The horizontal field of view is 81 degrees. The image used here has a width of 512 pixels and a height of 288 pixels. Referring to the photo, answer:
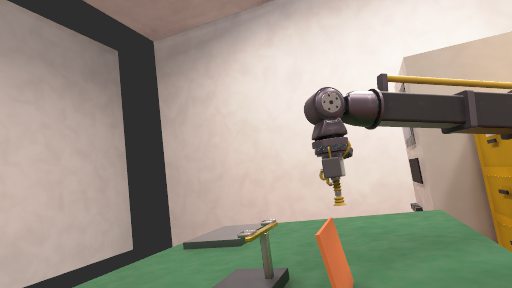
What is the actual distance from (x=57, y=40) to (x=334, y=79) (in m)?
4.898

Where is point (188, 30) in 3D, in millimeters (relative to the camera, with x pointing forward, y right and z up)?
(5976, -1337, 2248)

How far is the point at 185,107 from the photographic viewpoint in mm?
5872

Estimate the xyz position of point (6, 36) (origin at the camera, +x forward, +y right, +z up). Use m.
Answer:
(4.578, -3.786, 1.631)

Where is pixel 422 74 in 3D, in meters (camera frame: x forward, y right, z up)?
(2.044, 1.128, 0.471)

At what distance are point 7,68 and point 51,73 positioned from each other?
2.252 ft

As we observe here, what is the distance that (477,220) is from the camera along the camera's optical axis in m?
1.878

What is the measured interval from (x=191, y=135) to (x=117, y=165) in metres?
1.756

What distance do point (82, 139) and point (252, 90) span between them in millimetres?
3231

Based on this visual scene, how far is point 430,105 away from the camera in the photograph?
60.5 centimetres

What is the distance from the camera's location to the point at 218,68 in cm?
567.4

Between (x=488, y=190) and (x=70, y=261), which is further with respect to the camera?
(x=70, y=261)

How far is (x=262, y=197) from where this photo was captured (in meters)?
5.188

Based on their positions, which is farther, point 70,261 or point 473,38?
point 70,261

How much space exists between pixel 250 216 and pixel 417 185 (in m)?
3.220

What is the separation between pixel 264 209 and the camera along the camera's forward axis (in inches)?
203.14

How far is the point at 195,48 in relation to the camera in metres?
5.887

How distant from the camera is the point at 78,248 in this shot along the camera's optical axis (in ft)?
16.701

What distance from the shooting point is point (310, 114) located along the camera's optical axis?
0.591m

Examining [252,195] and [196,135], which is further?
[196,135]

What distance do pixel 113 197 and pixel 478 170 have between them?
5909mm

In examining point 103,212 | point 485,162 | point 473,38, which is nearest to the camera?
point 485,162

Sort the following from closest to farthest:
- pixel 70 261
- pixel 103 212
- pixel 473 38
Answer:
pixel 473 38
pixel 70 261
pixel 103 212
